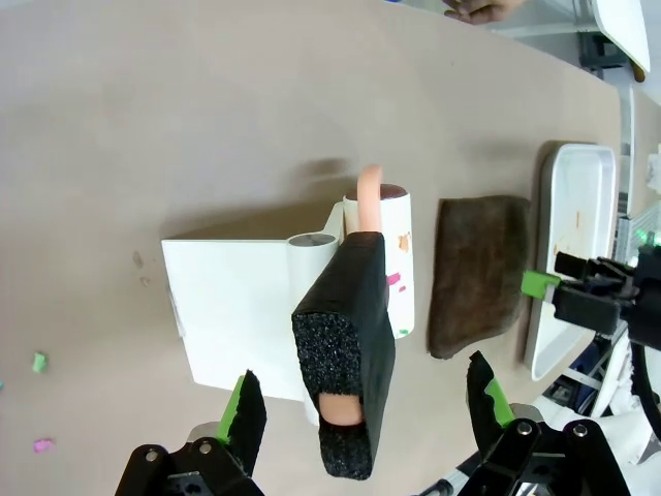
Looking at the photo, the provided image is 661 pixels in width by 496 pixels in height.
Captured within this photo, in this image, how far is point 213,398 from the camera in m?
0.255

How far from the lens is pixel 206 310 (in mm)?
217

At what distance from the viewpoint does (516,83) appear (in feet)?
1.222

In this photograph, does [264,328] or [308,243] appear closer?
[308,243]

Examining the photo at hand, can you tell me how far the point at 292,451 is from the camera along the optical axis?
309mm

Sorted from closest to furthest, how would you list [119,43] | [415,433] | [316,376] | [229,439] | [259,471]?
[229,439] < [316,376] < [119,43] < [259,471] < [415,433]

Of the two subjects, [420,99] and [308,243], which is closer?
[308,243]

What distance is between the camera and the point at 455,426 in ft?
1.503

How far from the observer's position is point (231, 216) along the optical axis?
0.235 m

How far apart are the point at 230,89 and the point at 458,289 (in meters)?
0.281

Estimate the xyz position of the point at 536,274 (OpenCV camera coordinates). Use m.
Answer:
(0.190, 0.019, 0.309)

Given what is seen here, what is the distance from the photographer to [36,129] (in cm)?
15.6

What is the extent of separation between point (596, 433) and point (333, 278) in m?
0.100

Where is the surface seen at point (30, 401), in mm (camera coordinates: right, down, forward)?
(-202, 99, 179)

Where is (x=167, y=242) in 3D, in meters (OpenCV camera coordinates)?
(-0.098, -0.007, 0.211)

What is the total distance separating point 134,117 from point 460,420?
50.6cm

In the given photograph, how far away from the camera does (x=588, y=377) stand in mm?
1804

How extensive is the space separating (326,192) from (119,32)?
0.590 feet

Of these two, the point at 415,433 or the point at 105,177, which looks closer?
the point at 105,177

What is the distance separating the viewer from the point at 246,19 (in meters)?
0.207

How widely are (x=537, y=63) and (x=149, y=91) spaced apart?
0.456 m

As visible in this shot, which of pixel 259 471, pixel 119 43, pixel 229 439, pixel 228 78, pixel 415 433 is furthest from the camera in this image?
pixel 415 433

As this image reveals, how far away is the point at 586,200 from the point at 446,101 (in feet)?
1.354
